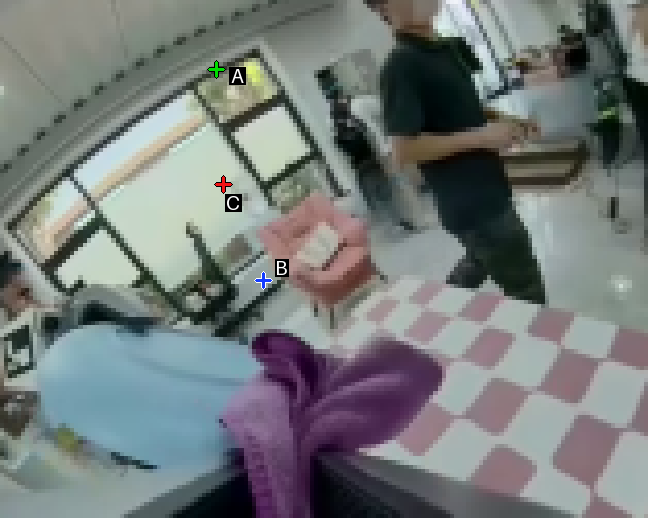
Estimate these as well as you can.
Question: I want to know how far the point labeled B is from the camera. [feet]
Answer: 10.3 feet

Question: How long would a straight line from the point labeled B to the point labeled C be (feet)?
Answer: 4.2 feet

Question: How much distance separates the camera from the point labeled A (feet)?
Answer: 10.2 feet

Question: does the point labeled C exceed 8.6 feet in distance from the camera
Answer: yes

